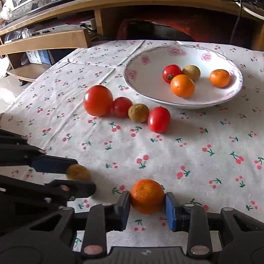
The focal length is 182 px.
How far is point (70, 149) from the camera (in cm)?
22.3
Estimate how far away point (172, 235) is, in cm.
15.7
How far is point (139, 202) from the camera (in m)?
0.14
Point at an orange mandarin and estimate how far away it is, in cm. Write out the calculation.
Position in the image: (147, 195)
Opposite edges: (147, 179), (147, 214)
Size in pixels = 214 − 179 = 35 px
Actual size ≈ 2.8 cm
Depth = focal length × actual size ÷ size in pixels = 182 × 2.8 ÷ 35 = 14.6 cm
